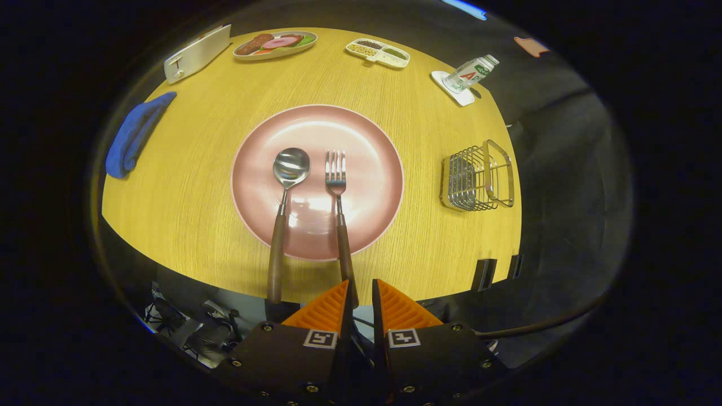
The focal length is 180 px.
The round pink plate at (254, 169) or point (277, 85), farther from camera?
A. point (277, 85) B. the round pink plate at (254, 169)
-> A. point (277, 85)
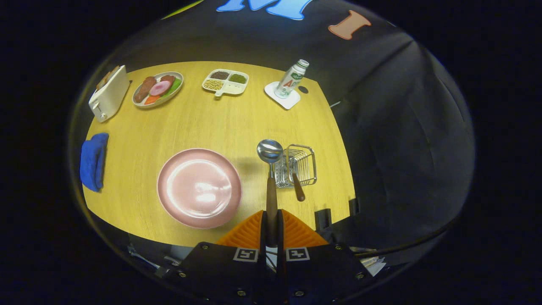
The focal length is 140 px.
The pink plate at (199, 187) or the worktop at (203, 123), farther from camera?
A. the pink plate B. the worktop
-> B. the worktop
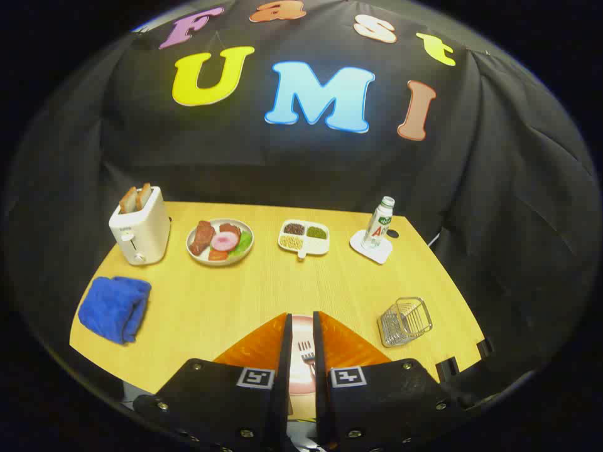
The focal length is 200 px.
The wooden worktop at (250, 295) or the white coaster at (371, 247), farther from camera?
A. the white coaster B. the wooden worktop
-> A. the white coaster
